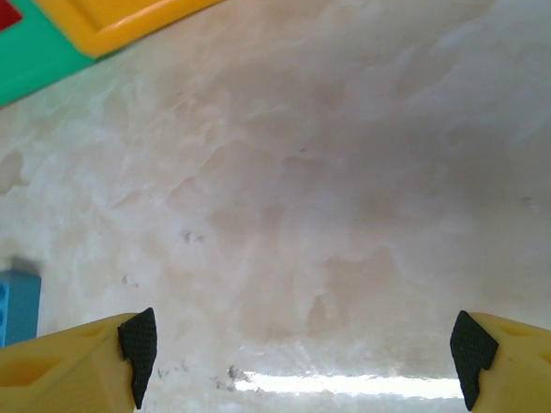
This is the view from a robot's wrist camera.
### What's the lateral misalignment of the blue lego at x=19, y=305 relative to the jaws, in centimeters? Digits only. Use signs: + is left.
17.5

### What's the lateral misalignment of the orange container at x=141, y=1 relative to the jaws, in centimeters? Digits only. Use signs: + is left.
6.9

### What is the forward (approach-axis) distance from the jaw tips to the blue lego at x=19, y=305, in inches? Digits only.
4.2

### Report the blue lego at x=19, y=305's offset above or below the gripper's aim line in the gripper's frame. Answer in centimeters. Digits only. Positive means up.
-9.0

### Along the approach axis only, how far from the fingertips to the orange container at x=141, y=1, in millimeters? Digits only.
110

